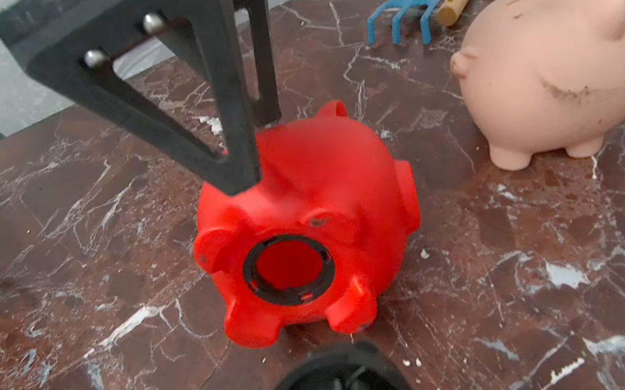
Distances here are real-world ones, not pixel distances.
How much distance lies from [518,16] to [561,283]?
5.81 inches

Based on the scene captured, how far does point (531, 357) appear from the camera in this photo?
209 mm

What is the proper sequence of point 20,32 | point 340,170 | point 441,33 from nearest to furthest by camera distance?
point 20,32
point 340,170
point 441,33

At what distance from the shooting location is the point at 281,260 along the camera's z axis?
208 mm

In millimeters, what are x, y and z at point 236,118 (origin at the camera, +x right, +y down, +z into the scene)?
(-26, -26, 149)

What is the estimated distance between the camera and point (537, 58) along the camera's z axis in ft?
0.765

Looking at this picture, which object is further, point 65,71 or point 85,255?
point 85,255

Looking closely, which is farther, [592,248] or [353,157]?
[592,248]

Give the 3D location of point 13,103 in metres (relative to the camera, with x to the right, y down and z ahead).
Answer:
(-0.411, -0.122, 0.603)

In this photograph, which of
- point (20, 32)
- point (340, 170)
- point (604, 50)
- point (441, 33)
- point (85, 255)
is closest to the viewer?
point (20, 32)

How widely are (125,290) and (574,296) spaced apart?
290 millimetres

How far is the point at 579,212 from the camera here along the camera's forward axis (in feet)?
0.834

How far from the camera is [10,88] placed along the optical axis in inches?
23.34

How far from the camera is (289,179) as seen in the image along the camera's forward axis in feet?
0.647

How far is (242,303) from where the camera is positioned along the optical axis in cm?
21.0

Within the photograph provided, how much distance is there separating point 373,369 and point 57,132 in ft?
1.798

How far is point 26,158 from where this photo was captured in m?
0.500

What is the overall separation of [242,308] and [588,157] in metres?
0.247

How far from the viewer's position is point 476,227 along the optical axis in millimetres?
268

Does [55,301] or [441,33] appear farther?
[441,33]

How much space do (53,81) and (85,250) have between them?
0.852 ft

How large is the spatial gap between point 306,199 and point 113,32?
0.099 metres

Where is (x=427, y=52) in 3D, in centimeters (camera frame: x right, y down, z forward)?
(12.3, -14.2, 42.9)
